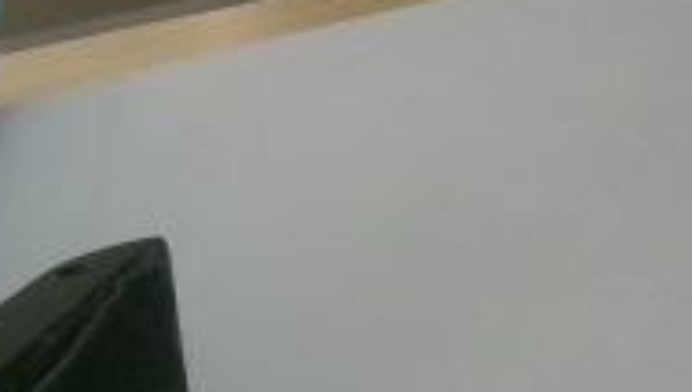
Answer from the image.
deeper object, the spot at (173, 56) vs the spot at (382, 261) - the spot at (173, 56)
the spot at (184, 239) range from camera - 28.8 cm
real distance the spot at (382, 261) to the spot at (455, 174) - 6.7 cm
